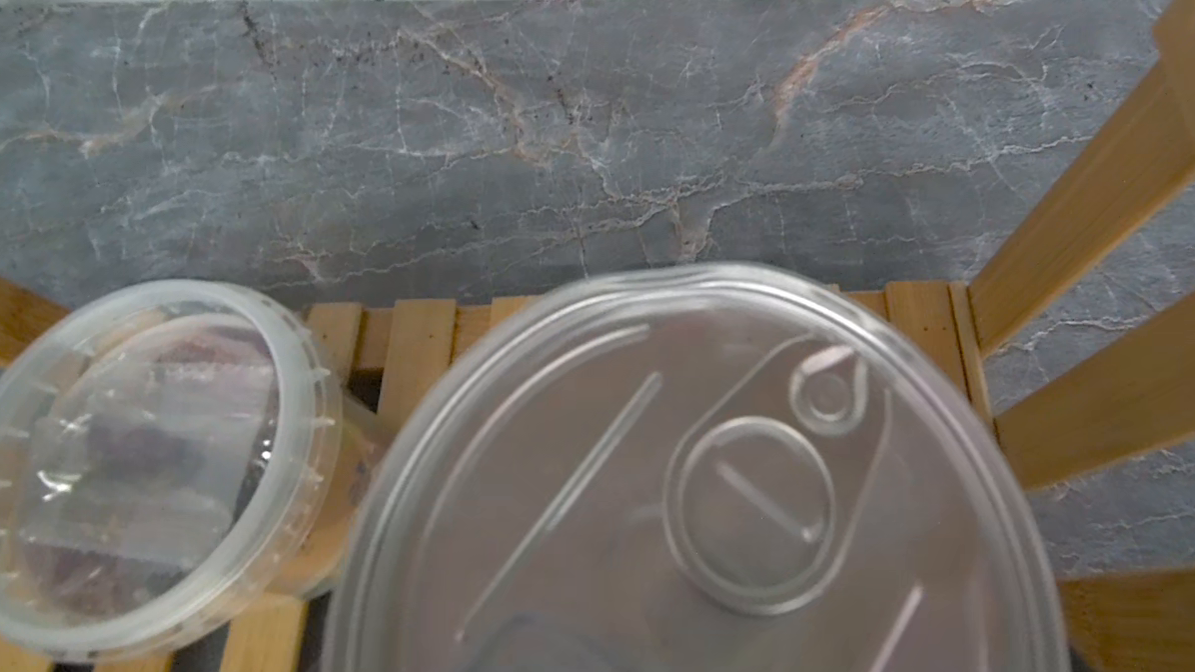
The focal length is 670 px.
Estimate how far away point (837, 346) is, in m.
0.086
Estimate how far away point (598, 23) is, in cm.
29.6
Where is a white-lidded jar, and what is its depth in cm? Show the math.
Pixel: (168, 451)
Endpoints: (86, 305), (215, 626)
Size in pixels = sqrt((215 - 86)^2 + (626 - 305)^2) = 346 px
Physical size: about 7.1 cm
Distance = focal length * physical size / size in pixels = 670 * 7.1 / 346 = 13.7 cm
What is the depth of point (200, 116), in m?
0.277
